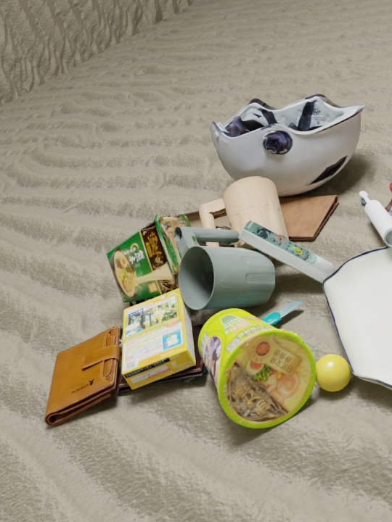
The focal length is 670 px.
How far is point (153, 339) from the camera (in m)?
0.84
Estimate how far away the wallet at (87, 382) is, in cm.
87.6
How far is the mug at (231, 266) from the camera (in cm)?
88.9
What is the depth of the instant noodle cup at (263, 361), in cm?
74.8
